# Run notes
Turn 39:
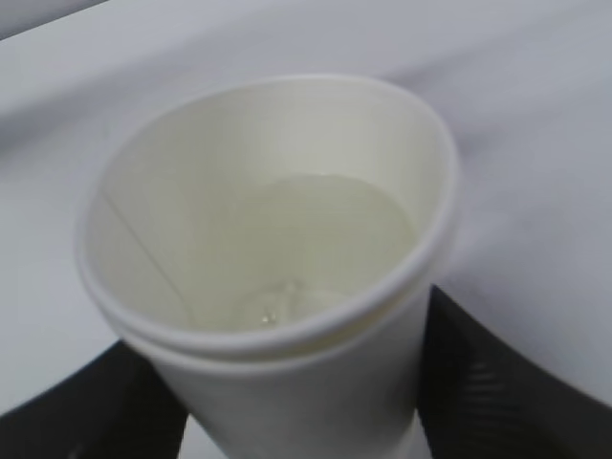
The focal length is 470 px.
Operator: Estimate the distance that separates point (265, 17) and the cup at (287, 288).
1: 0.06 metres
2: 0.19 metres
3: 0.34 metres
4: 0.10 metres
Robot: 3: 0.34 metres
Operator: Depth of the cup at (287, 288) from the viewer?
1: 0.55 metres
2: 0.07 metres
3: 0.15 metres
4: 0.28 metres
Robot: 3: 0.15 metres
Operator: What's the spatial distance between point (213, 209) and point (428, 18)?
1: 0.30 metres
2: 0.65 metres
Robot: 1: 0.30 metres
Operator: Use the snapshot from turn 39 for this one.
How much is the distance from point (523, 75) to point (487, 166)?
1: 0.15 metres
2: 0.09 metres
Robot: 2: 0.09 metres
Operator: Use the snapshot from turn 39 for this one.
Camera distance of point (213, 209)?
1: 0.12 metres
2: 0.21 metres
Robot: 1: 0.12 metres
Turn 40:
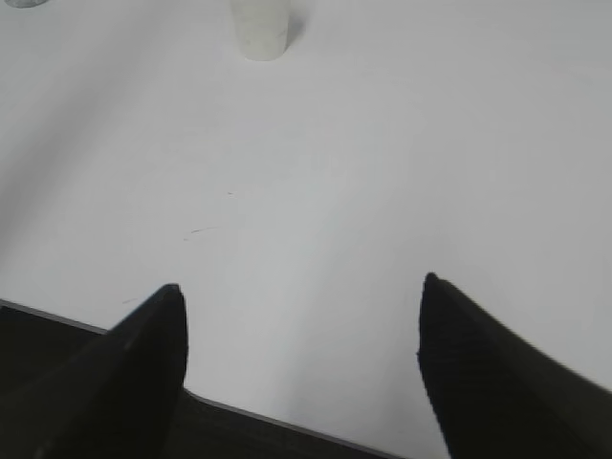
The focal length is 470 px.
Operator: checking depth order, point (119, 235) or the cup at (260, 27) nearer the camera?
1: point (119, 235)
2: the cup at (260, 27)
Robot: 1: point (119, 235)
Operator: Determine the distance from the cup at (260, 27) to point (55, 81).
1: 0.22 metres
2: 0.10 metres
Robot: 1: 0.22 metres
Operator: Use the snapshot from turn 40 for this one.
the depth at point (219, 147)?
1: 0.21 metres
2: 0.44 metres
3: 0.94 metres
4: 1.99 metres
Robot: 2: 0.44 metres
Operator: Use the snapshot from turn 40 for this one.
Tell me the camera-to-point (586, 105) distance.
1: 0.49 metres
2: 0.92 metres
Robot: 1: 0.49 metres
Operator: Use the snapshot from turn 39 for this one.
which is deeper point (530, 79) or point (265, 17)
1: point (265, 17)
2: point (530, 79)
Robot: 1: point (265, 17)
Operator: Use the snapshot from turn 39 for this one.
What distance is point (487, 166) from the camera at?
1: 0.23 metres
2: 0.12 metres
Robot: 1: 0.23 metres
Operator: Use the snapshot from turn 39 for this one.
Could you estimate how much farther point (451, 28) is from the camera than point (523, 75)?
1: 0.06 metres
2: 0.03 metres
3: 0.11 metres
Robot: 1: 0.06 metres
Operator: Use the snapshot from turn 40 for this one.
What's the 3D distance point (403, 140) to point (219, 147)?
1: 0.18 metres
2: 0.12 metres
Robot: 1: 0.18 metres
